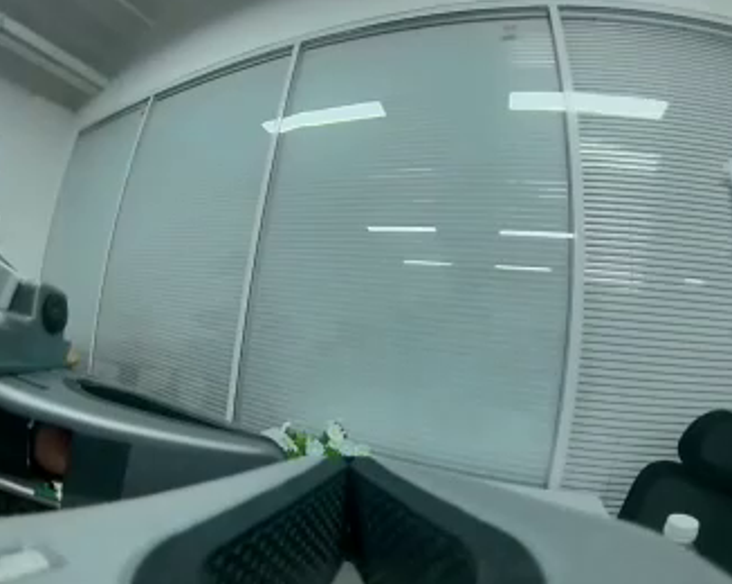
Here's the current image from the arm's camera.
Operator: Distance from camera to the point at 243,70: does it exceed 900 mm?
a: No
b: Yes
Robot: b
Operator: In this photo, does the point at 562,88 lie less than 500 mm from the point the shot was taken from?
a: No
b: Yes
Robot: a
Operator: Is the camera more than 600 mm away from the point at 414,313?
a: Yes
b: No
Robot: a
